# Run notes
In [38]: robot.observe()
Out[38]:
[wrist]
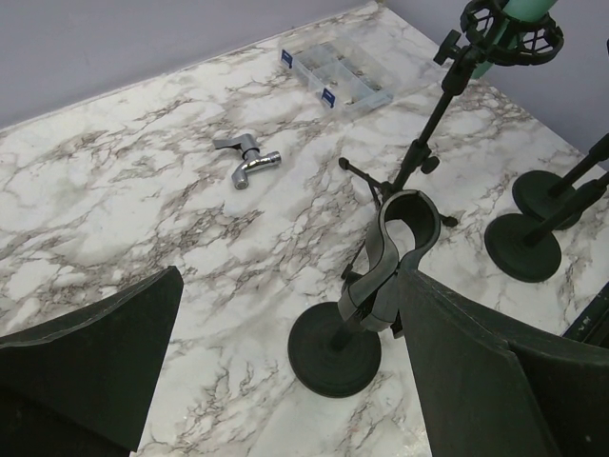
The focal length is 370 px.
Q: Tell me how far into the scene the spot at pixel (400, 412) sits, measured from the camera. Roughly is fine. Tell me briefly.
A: It's about 41 centimetres away.
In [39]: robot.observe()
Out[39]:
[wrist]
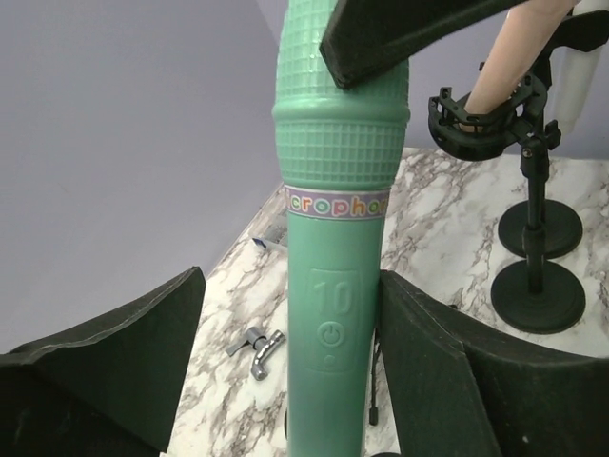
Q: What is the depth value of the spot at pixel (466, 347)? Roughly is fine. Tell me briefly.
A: I'd estimate 7 centimetres.
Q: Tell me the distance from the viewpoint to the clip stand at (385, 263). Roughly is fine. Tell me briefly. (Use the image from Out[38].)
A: It's 24 centimetres away.
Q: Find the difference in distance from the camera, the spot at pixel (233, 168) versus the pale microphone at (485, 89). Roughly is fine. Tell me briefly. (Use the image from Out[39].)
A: Estimated 50 centimetres.
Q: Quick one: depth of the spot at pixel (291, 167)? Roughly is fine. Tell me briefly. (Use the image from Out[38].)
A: Its depth is about 57 centimetres.
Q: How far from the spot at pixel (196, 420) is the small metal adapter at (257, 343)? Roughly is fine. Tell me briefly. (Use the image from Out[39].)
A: I get 16 centimetres.
